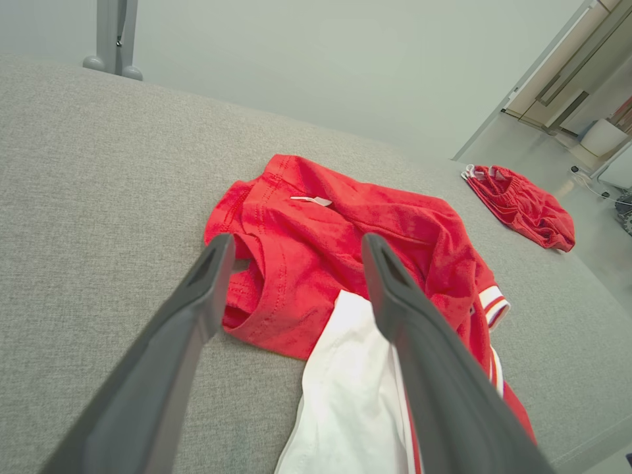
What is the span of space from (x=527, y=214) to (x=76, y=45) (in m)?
0.82

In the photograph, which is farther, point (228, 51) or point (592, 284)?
point (228, 51)

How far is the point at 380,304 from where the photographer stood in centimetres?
8.7

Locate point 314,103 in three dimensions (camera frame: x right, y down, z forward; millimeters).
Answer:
(-3, -316, 748)

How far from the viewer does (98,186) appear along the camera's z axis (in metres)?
0.22

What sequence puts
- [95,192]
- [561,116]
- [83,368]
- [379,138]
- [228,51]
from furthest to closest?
[561,116] → [379,138] → [228,51] → [95,192] → [83,368]

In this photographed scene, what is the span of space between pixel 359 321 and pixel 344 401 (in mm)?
52

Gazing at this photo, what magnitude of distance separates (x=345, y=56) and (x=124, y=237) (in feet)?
2.14

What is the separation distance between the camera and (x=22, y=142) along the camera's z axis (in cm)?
21.7

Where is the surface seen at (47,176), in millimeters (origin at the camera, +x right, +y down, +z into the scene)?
(-191, -43, 208)

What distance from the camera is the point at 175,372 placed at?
0.208ft

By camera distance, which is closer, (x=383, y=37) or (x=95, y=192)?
(x=95, y=192)

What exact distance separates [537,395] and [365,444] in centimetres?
20.7

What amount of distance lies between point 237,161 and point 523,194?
1.473ft

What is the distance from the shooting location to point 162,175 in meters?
0.26

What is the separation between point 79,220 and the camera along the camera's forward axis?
0.20m

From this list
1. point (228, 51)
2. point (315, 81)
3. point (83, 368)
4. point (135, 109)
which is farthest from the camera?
point (315, 81)

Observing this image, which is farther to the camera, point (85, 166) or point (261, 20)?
point (261, 20)

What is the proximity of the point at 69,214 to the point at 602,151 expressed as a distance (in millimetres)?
4937

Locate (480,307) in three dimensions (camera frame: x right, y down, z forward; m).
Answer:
(0.112, 0.048, 0.230)

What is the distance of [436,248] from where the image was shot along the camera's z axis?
23.4 cm

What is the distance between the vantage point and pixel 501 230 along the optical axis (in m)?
0.48

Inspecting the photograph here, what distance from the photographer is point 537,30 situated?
76.8 cm
